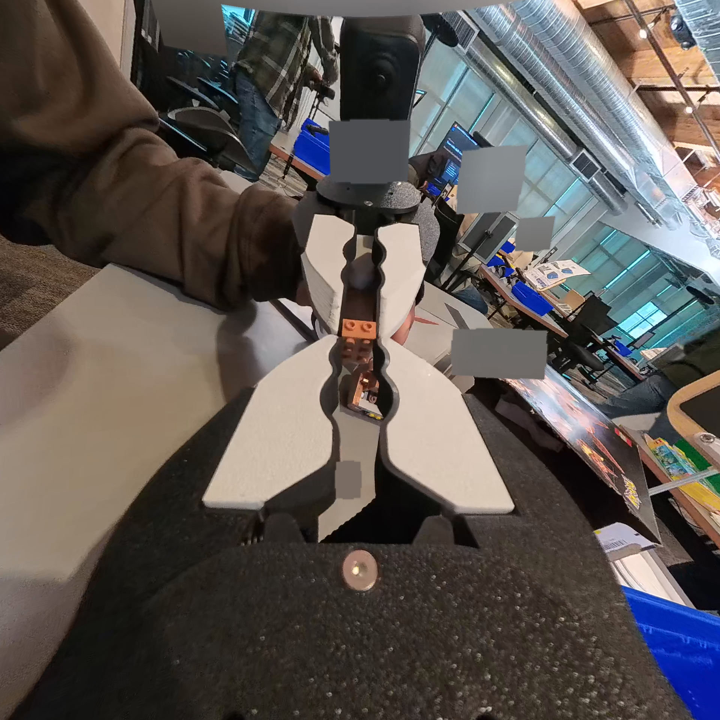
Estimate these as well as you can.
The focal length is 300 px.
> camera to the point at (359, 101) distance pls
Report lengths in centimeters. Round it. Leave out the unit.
18
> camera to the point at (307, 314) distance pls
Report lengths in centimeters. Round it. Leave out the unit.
38
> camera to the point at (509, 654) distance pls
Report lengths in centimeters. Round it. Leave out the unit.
4
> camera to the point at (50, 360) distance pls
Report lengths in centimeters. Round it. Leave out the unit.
19
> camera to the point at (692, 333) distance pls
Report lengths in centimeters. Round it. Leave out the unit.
476
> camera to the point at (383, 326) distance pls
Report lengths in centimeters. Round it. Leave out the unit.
15
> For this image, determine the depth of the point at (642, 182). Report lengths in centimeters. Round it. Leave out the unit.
481
